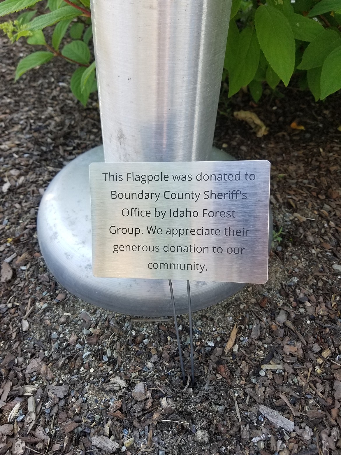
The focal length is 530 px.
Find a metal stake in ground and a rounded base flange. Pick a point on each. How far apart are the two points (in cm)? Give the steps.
Metal stake in ground: pixel (176, 330), depth ≈ 51.2 cm
Rounded base flange: pixel (77, 251), depth ≈ 61.5 cm
Difference across the image ≈ 13.5 cm
Depth difference = 61.5 − 51.2 = 10.3 cm
Total distance = √(difference across the image² + depth difference²) = √(13.5² + 10.3²) = 17.0 cm
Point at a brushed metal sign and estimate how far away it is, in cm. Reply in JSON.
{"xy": [181, 220], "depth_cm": 45.9}
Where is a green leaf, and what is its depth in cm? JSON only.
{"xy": [276, 40], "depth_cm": 52.9}
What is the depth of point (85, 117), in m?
0.892
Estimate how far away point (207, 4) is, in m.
0.462
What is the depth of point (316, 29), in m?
0.571
